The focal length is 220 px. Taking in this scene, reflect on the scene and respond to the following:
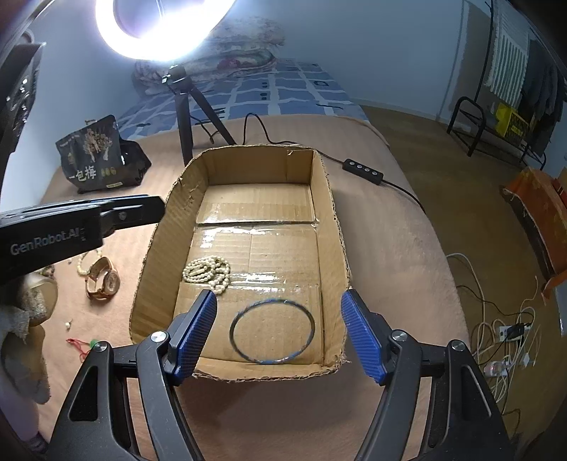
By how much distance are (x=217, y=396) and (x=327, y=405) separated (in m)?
0.10

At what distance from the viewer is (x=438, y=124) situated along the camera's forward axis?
4.255 ft

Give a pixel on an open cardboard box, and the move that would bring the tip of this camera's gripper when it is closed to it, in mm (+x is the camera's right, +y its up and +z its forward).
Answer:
(330, 213), offset (50, 59, 85)

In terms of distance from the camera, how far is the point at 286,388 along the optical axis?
6.52 inches

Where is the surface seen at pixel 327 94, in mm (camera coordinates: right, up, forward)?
(169, 493, 636)

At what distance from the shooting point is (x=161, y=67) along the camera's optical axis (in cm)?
71.3

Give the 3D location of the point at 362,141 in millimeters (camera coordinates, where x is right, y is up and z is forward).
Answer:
(178, 200, 410)

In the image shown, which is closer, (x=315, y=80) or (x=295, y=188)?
(x=295, y=188)

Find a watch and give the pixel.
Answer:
(105, 280)

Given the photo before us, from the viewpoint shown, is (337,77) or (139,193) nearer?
(139,193)

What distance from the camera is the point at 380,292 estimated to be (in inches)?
8.62

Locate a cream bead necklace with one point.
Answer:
(209, 271)

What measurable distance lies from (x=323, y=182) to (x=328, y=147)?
0.606 feet

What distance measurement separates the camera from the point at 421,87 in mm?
1157

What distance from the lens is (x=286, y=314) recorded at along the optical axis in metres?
0.20

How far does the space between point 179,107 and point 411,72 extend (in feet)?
5.76

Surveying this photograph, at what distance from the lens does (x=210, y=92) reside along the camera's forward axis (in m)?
0.71

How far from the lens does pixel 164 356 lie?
0.06 m

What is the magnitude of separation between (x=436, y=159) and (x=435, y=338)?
4.040ft

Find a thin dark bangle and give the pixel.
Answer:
(272, 332)

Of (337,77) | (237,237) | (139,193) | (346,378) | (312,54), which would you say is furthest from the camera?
(337,77)
